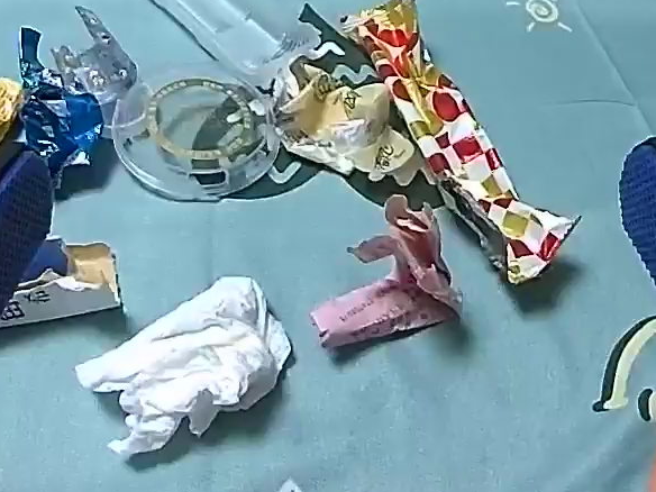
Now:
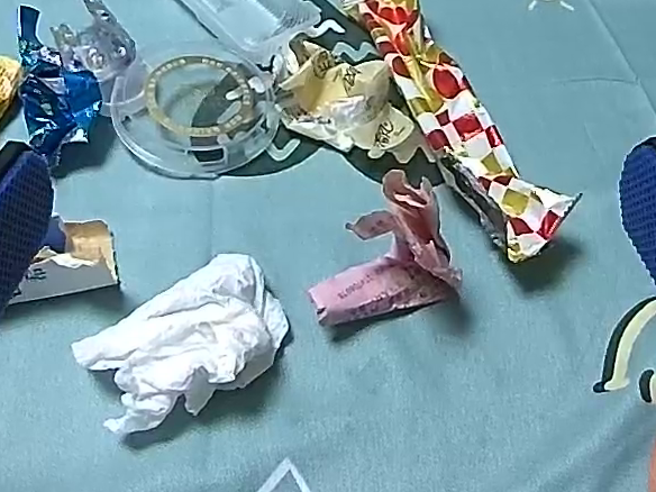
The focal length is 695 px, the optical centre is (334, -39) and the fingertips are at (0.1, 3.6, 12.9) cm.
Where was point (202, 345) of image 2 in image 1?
[206, 367]
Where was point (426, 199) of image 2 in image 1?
[427, 223]
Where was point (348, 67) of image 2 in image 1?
[349, 91]
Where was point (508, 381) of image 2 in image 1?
[509, 400]
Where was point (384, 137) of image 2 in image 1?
[385, 160]
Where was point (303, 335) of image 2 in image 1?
[306, 357]
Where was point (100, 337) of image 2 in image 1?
[104, 359]
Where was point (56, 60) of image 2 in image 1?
[58, 82]
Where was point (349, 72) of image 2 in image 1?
[350, 95]
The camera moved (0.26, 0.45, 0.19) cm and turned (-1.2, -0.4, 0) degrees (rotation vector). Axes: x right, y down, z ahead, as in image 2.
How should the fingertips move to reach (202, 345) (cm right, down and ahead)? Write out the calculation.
Match in image 1: (206, 367)
Lens distortion: too large to triangulate
Depth ≈ 22.9 cm
Right of the camera ≈ -5.0 cm
Down from the camera ≈ 14.4 cm
From the fingertips = (right, down, depth) - fingertips = (-5.0, 14.4, 22.9) - (0.1, 3.6, 12.9) = (-5.1, 10.8, 10.0) cm
Is that point where the fingertips would close? no
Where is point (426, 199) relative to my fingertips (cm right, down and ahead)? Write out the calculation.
Match in image 1: (427, 223)
Lens distortion: too large to triangulate
Depth ≈ 23.7 cm
Right of the camera ≈ 3.3 cm
Down from the camera ≈ 8.5 cm
From the fingertips = (right, down, depth) - fingertips = (3.3, 8.5, 23.7) - (0.1, 3.6, 12.9) = (3.2, 4.9, 10.8) cm
Is that point where the fingertips would close? no
